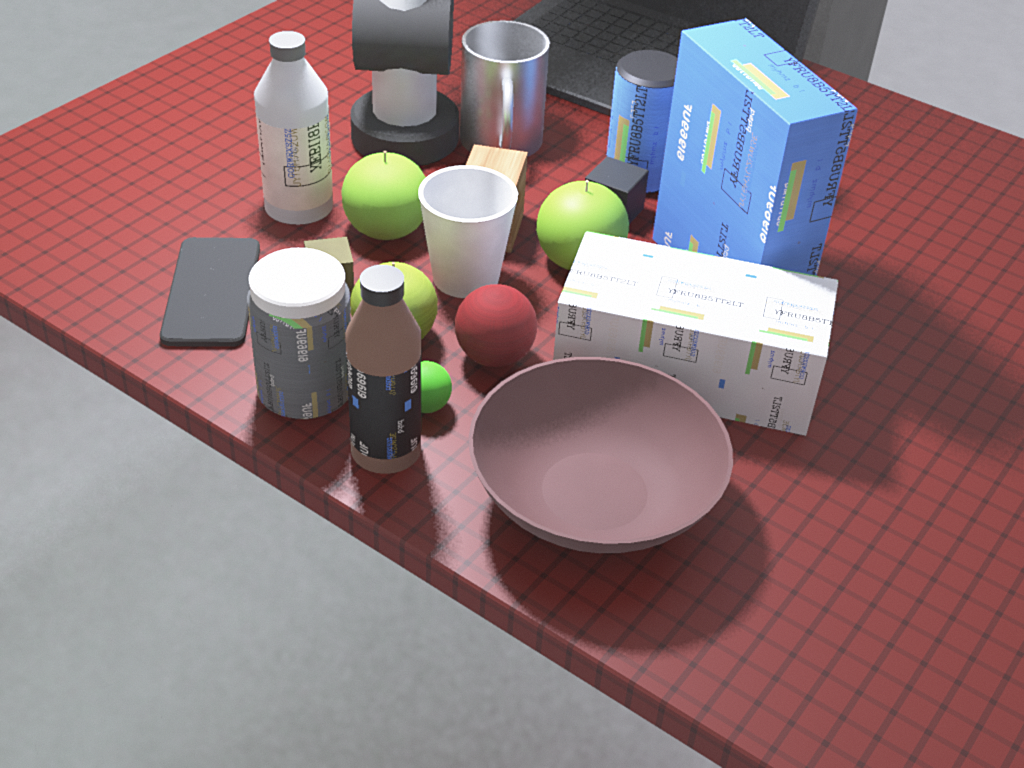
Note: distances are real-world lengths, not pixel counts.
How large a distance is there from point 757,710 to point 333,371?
0.396 meters

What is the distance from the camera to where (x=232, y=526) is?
2.138 m

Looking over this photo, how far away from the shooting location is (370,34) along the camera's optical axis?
1228mm

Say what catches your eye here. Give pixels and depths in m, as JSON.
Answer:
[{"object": "box", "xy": [703, 325], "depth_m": 1.018}, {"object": "bowl", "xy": [600, 453], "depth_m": 1.022}]

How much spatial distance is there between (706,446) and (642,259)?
0.174 m

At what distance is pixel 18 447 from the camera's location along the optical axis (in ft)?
7.368

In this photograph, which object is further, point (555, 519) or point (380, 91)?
point (380, 91)

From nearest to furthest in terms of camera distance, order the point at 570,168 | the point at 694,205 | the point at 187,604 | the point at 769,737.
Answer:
the point at 769,737
the point at 694,205
the point at 570,168
the point at 187,604

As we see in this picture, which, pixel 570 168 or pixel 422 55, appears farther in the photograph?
pixel 570 168

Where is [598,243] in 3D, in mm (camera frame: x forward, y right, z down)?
(1090, 70, -114)

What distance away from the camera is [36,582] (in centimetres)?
203.7

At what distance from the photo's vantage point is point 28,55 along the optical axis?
3.212m

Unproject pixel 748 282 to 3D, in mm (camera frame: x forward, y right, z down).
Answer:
(1061, 187, -80)

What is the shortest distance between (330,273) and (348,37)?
59.5cm

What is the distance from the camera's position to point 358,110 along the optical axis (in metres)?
1.318

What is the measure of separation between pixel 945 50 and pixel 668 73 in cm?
248.8

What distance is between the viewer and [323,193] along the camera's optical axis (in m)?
1.225

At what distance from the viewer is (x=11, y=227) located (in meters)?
1.208
